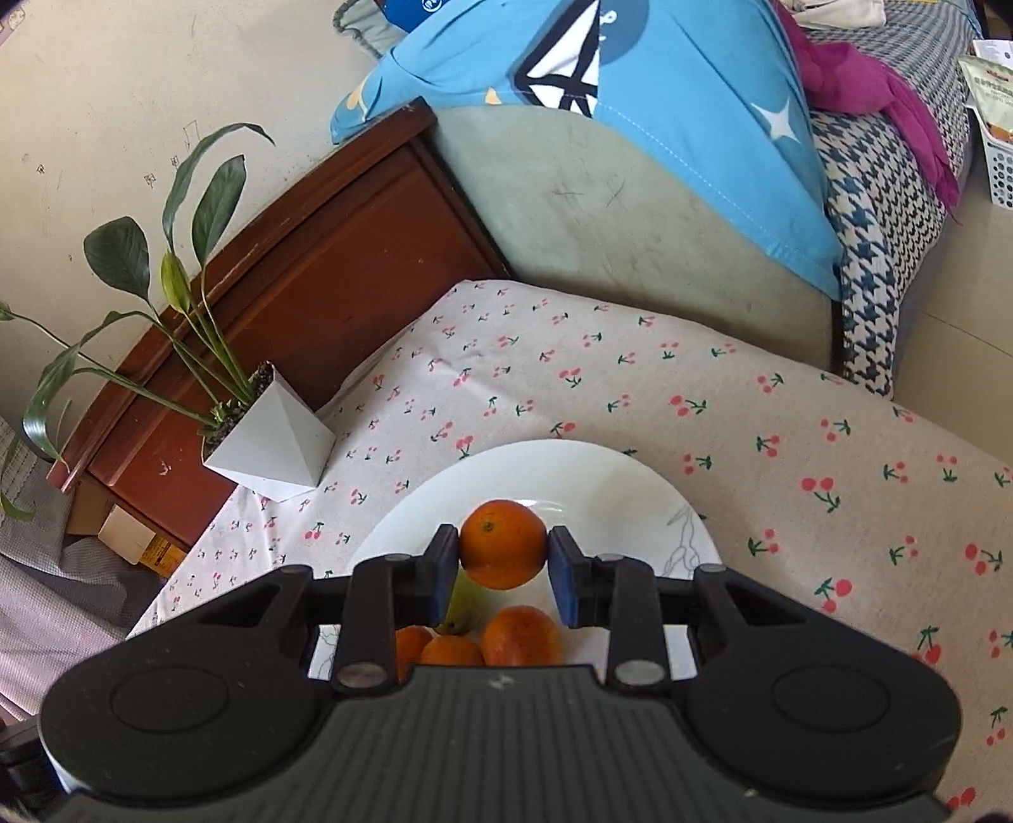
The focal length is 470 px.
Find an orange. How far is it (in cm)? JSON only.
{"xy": [504, 544], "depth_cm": 12.9}
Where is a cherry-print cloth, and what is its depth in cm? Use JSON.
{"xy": [828, 492], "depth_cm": 15.0}
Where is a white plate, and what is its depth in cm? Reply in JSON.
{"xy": [617, 507], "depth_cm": 19.0}
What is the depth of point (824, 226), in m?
0.184
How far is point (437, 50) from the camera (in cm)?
25.9
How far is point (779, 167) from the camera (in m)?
0.166
